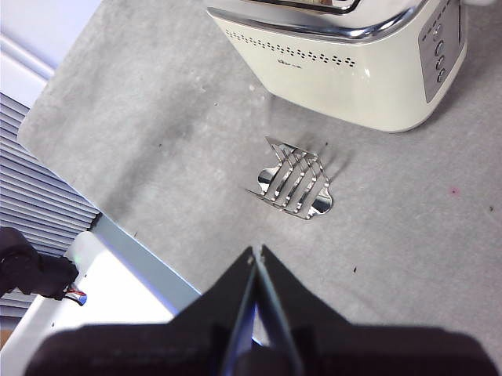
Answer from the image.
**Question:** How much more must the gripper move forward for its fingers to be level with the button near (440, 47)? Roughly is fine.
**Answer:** 24 cm.

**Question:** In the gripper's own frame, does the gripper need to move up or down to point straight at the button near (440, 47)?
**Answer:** Up.

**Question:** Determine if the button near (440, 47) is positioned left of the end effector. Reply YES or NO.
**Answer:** NO.

